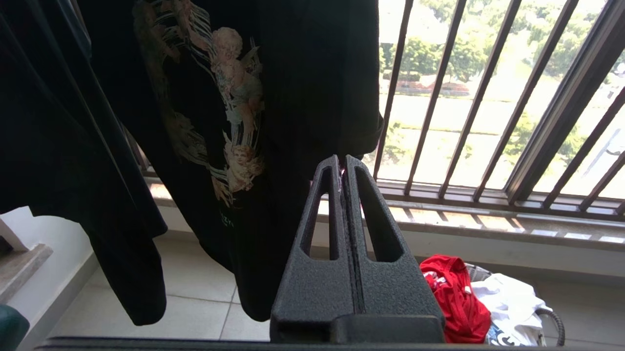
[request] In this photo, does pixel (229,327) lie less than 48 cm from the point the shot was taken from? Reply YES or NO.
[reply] NO
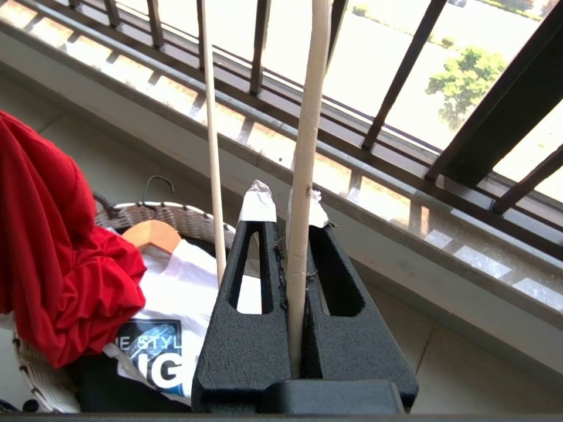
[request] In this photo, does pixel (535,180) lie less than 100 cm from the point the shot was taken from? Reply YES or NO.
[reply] YES
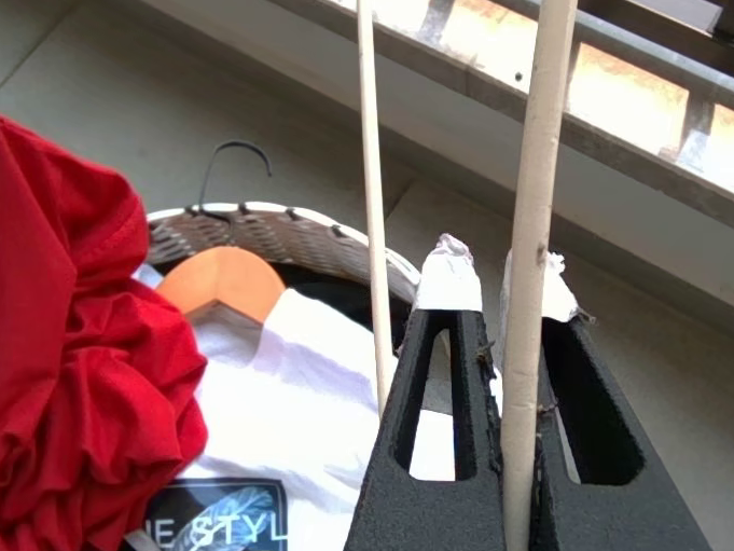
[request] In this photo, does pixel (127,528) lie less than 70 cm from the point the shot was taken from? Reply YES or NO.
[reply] YES
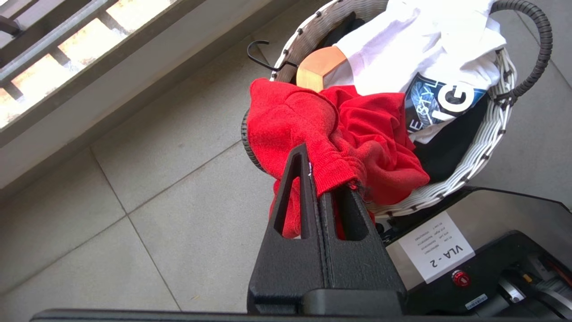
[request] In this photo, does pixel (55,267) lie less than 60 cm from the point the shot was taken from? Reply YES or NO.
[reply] NO
